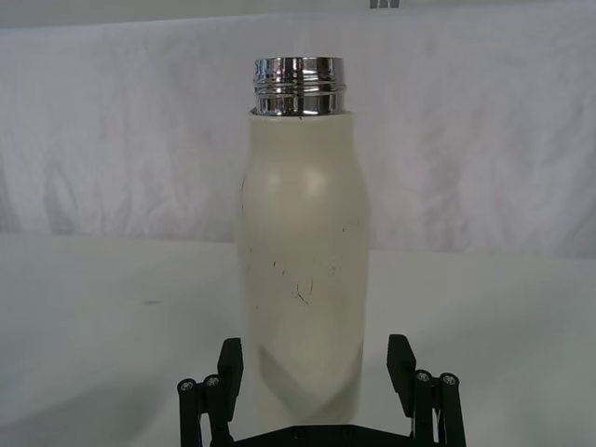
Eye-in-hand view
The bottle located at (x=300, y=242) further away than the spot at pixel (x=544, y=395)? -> Nope.
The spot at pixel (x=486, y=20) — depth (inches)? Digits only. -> 17.5
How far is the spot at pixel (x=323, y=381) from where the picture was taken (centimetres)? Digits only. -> 17.1
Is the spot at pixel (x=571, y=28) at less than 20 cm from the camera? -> Nope.
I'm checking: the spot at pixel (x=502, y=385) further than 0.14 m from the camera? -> Yep.
